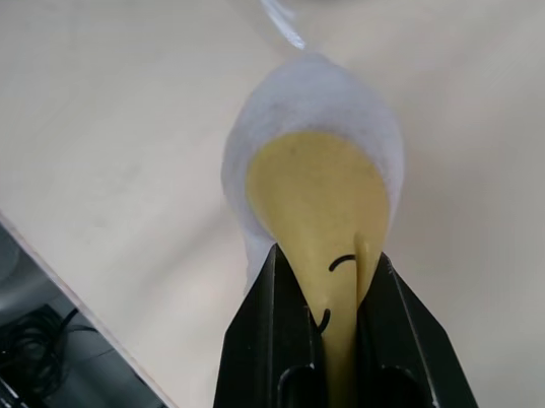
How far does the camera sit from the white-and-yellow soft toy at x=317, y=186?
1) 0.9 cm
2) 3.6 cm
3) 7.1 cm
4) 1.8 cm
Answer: 3
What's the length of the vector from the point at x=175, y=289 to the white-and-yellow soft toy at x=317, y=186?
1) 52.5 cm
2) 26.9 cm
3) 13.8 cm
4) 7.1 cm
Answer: 3
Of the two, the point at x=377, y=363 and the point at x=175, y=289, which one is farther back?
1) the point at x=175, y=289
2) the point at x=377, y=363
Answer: 1
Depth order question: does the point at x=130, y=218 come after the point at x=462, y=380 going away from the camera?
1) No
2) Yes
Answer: 2
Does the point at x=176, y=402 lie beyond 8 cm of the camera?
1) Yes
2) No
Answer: 1
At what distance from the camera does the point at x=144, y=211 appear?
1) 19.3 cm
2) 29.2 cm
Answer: 1
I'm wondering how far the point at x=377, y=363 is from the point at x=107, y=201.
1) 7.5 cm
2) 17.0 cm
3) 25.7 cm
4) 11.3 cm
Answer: 2
